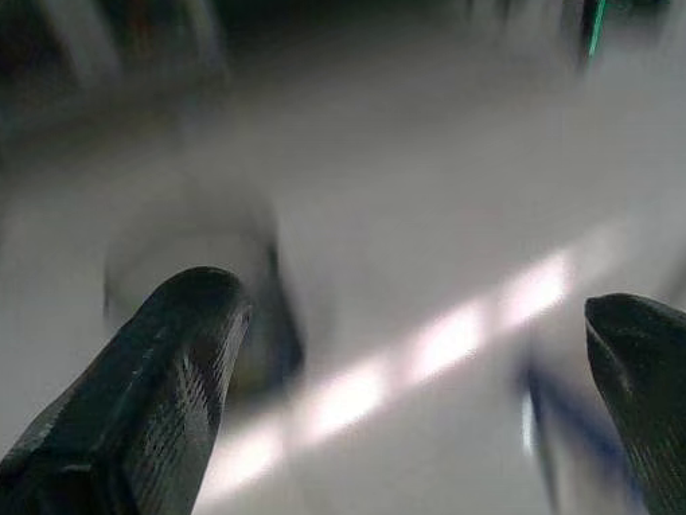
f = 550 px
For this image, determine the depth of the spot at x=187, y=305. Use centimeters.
8 centimeters

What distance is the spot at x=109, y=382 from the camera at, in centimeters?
7 centimeters

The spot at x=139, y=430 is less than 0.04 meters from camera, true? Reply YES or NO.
NO

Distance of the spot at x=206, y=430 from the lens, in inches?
3 inches

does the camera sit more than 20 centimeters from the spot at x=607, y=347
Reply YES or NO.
NO

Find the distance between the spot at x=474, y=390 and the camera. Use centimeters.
83 centimeters

